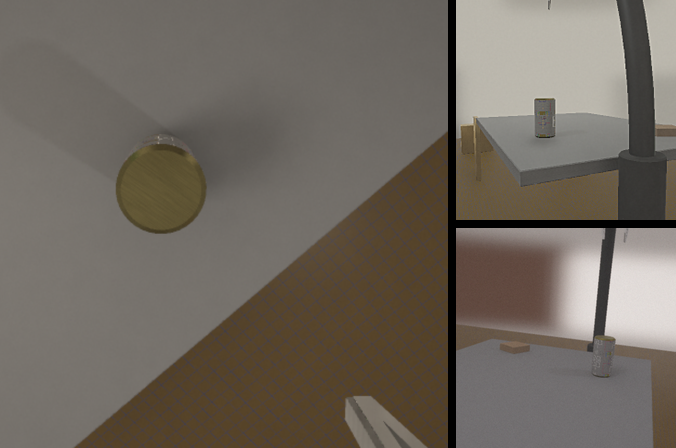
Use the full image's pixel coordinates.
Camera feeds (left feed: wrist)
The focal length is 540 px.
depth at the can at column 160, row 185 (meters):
0.388
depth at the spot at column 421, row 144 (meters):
0.530
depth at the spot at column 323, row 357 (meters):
1.444
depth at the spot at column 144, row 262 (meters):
0.525
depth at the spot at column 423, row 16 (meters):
0.505
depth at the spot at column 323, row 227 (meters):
0.538
